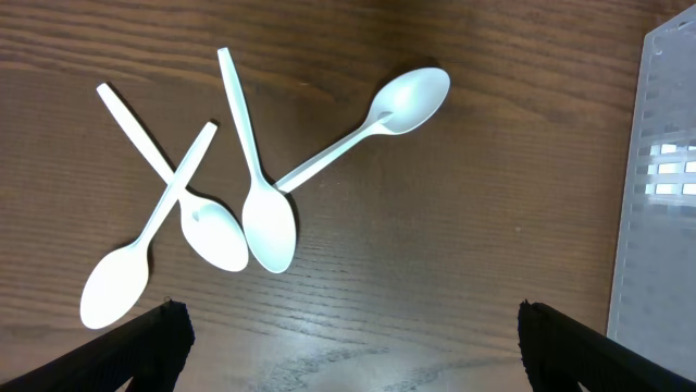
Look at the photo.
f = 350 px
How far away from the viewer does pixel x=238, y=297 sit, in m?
0.26 metres.

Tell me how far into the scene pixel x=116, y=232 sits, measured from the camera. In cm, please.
26 centimetres.

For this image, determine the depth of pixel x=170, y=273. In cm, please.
26 centimetres.

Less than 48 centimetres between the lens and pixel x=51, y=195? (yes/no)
Yes.

